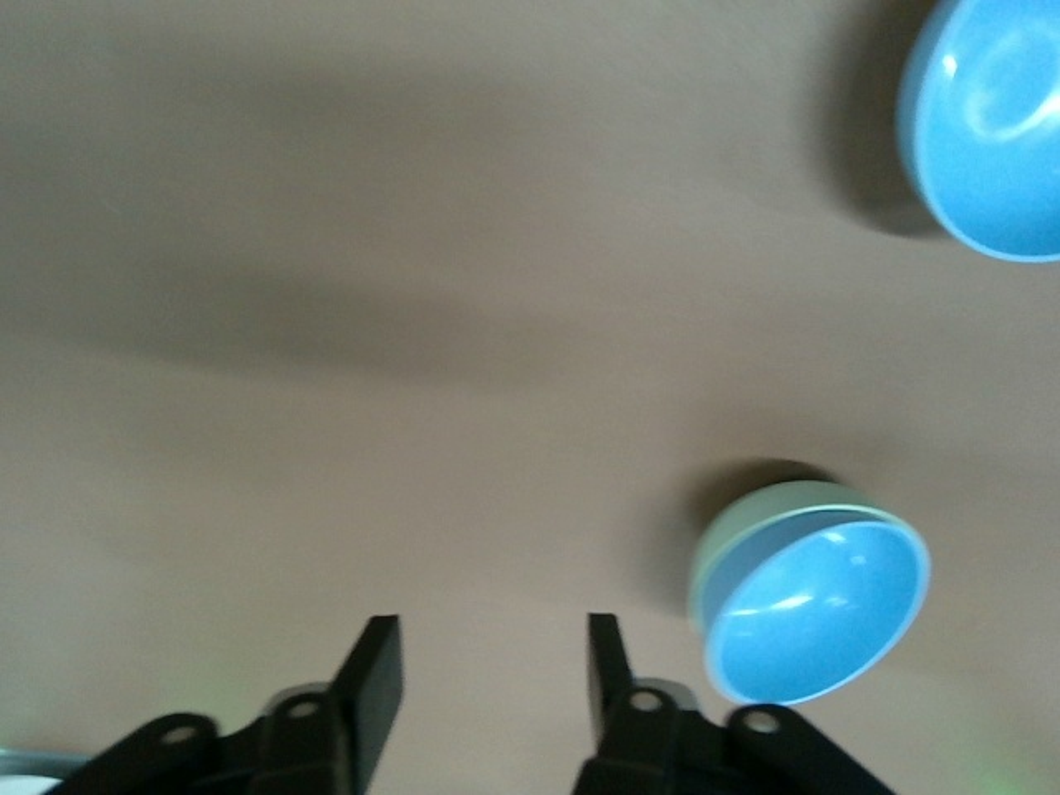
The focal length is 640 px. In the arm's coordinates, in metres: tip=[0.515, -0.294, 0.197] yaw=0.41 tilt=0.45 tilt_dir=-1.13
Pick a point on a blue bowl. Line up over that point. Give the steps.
Blue bowl: at (981, 81)
Going straight down, the gripper lands at: (507, 325)
Gap right in the image ≈ 0.208 m
Gap up in the image ≈ 0.112 m
Image right, in the arm's axes = (cos(yaw), sin(yaw)) = (cos(0.41), sin(0.41)) = (0.917, 0.399)
Image up, in the arm's axes = (-sin(yaw), cos(yaw)) = (-0.399, 0.917)
Move = gap right * image right + gap up * image up = 0.208 * (0.917, 0.399) + 0.112 * (-0.399, 0.917) = (0.146, 0.186) m
Target = tip + move = (0.515, -0.294) + (0.146, 0.186) = (0.661, -0.108) m
Length of the move = sqrt(0.146^2 + 0.186^2) = 0.236 m
Lined up before the move (within 0.02 m)? 0.236 >= 0.02, so no
